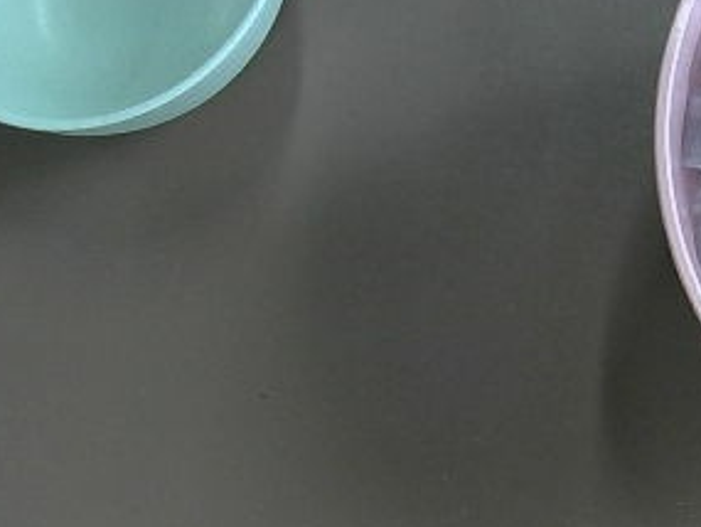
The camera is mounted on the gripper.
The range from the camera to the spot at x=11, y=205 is 41.0 centimetres.
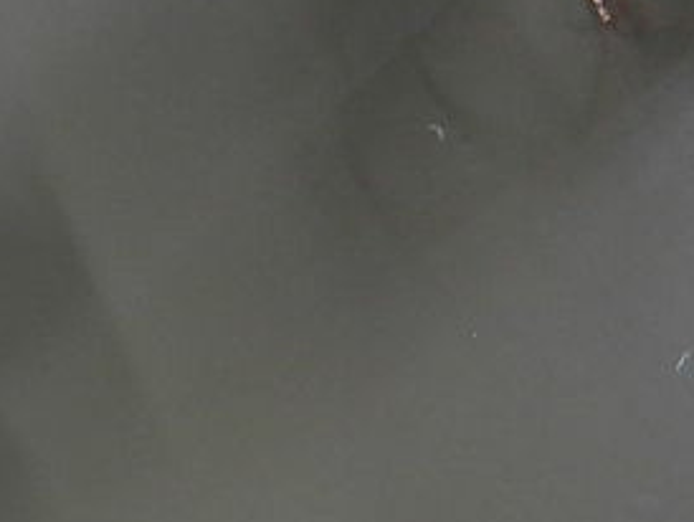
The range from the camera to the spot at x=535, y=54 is 49.9 centimetres.
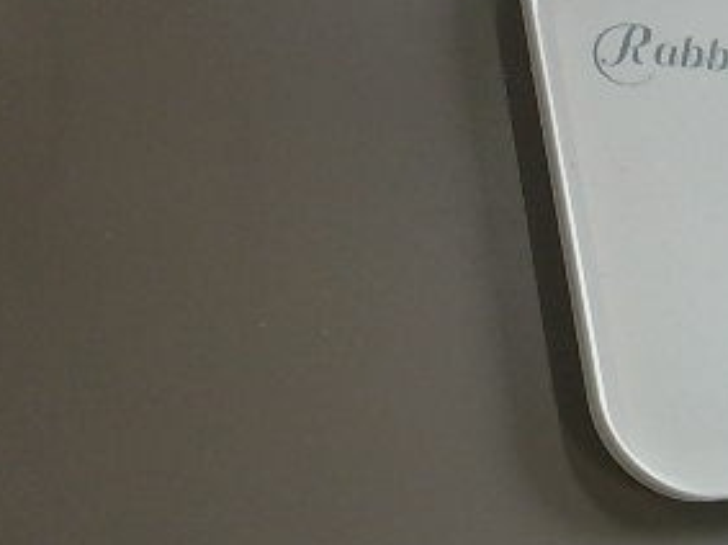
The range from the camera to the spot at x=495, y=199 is 40.1 centimetres.
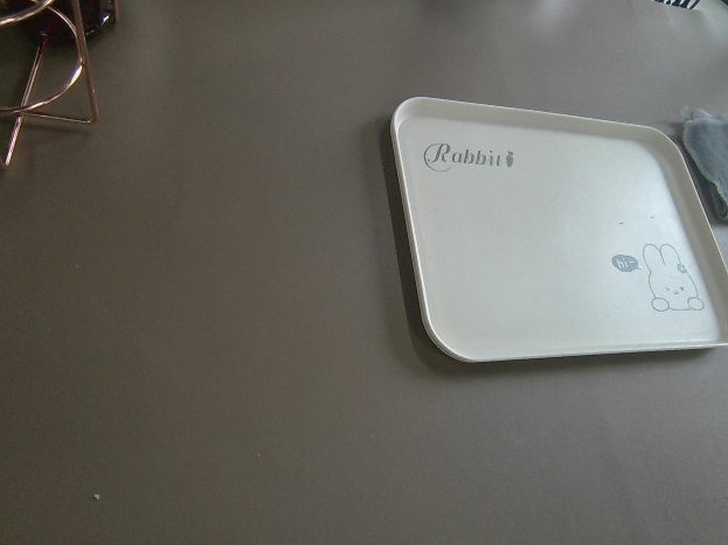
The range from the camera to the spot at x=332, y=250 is 37.8 centimetres.
